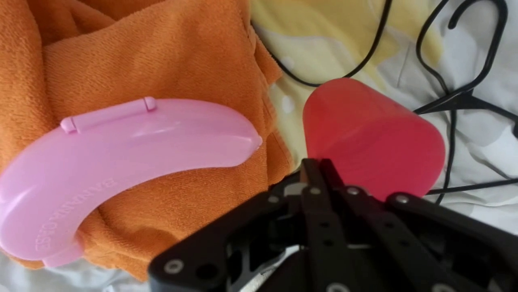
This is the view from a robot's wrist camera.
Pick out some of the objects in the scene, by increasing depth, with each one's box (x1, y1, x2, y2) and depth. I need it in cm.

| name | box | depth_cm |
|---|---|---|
| red plastic cup | [303, 78, 445, 201] | 16.9 |
| pink banana case | [0, 97, 262, 266] | 16.9 |
| orange towel | [0, 0, 292, 280] | 20.6 |
| black cable | [269, 0, 393, 88] | 28.1 |
| black cable | [416, 0, 457, 204] | 28.5 |
| black clothes hanger | [269, 0, 518, 204] | 32.4 |

